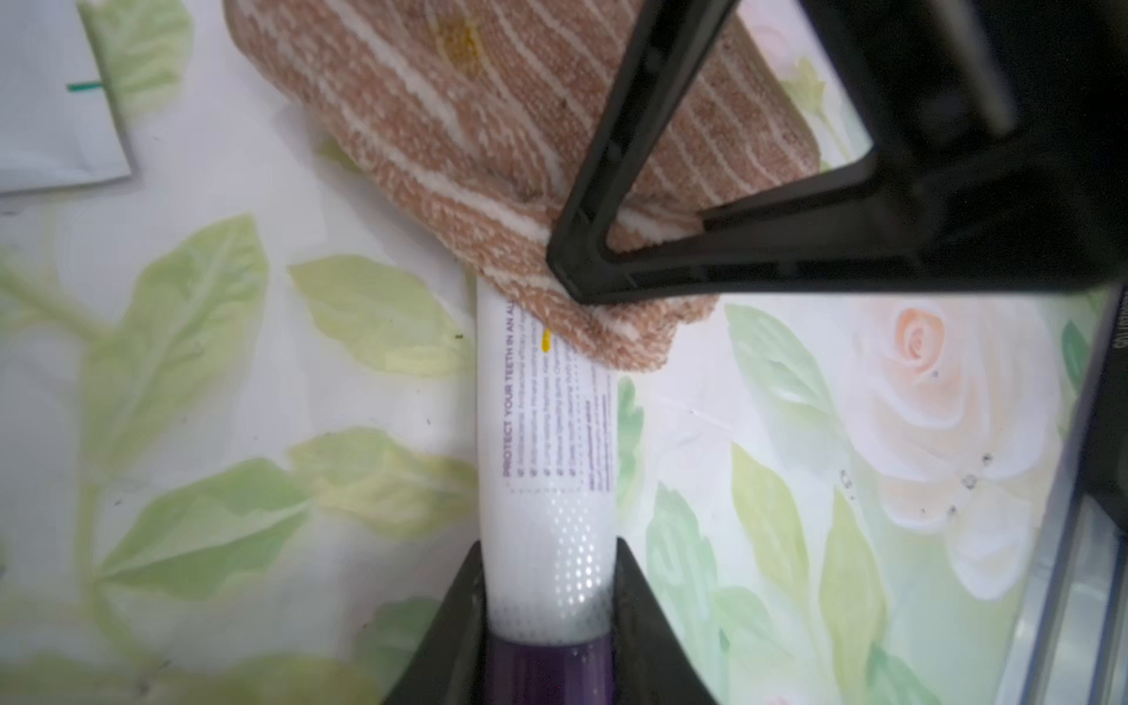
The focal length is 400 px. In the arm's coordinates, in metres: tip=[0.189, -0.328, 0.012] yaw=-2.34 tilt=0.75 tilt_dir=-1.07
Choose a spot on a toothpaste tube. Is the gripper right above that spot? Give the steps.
Toothpaste tube: pixel (544, 439)
Going straight down, the gripper lands at: (556, 567)
Error right in the image ≈ -0.007 m
Error up in the image ≈ 0.028 m
Image right, in the arm's axes = (cos(yaw), sin(yaw)) = (cos(-2.34), sin(-2.34)) = (-0.696, -0.718)
Image up, in the arm's axes = (-sin(yaw), cos(yaw)) = (0.718, -0.696)
Move = error right × image right + error up × image up = -0.007 × (-0.696, -0.718) + 0.028 × (0.718, -0.696) = (0.025, -0.014) m
Goal = tip + move = (0.189, -0.328) + (0.025, -0.014) = (0.214, -0.342) m
Distance to move = √(0.025² + (-0.014)²) = 0.029 m
Lined up (within 0.02 m)? 0.029 ≥ 0.02, so no
